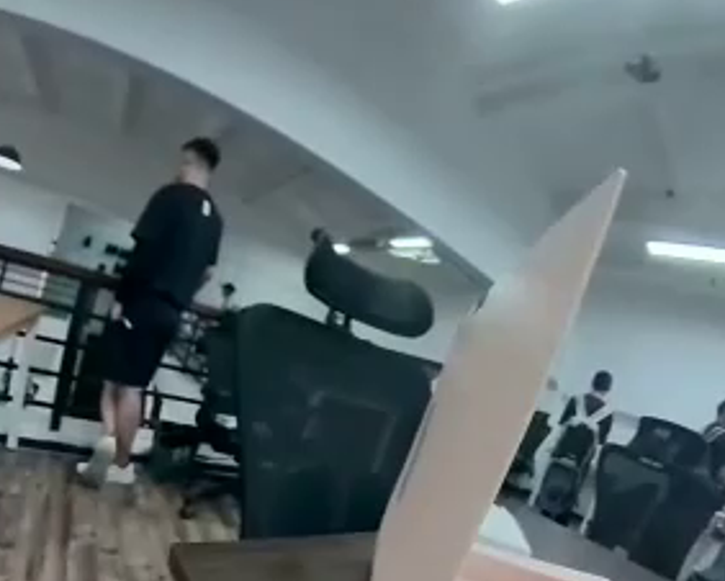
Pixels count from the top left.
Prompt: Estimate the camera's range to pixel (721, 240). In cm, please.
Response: 286.9 cm

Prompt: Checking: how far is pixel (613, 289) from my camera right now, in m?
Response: 4.325 m

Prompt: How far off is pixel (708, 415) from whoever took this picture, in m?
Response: 2.996 m

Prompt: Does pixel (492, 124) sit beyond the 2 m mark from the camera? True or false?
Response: True

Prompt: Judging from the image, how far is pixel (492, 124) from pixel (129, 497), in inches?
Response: 150.5 in

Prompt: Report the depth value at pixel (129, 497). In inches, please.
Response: 60.2 in

